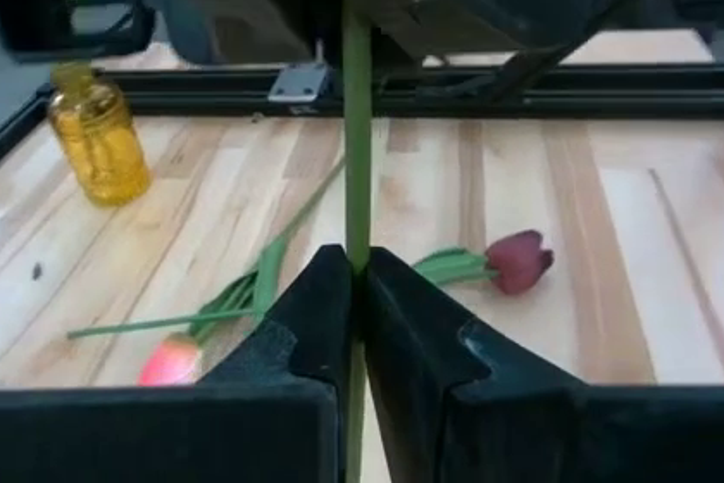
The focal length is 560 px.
(1) Reading the image from its right edge, does the dark red tulip at (518, 257) come later than the pink tulip at (173, 368)? Return JSON.
Solution: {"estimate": "no"}
(2) Suppose the dark red tulip at (518, 257) is rotated so it points at the pink tulip at (173, 368). Does it then point right or left in the camera's view? Return JSON.
Solution: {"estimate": "left"}
